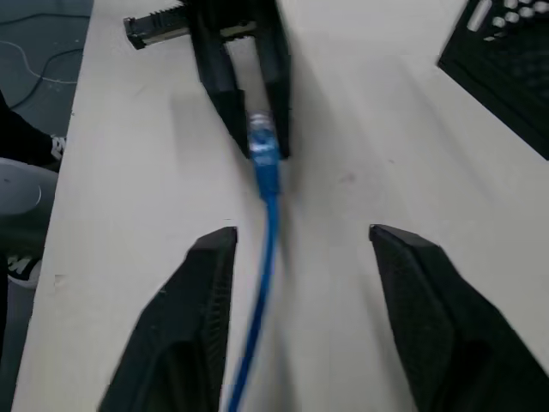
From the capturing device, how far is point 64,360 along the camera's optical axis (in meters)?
0.142

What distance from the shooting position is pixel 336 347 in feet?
0.469

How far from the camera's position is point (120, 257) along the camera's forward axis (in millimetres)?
164

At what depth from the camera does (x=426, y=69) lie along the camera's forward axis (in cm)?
23.7

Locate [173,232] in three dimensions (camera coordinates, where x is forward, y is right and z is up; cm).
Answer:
(17.1, -4.9, -1.3)

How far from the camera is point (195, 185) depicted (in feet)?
0.609

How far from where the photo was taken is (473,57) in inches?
8.37

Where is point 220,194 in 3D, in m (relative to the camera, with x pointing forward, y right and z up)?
(0.183, -0.027, 0.006)

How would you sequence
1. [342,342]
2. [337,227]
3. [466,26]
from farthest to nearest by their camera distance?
1. [466,26]
2. [337,227]
3. [342,342]

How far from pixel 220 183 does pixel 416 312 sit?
0.133 m

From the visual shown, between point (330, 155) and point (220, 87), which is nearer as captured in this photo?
point (220, 87)

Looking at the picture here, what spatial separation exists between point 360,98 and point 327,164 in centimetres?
6.1

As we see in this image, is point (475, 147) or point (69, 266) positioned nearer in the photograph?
point (69, 266)

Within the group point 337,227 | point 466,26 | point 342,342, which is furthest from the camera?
point 466,26

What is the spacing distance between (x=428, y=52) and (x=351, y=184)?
138 millimetres

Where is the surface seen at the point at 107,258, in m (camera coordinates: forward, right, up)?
(0.163, -0.079, -0.025)

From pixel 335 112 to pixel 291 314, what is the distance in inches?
5.12

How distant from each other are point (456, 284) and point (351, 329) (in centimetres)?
8.7

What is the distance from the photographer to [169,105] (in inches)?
8.46

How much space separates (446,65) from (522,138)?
7.0 centimetres

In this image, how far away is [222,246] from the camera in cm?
8.2

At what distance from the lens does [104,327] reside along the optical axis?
0.486 ft
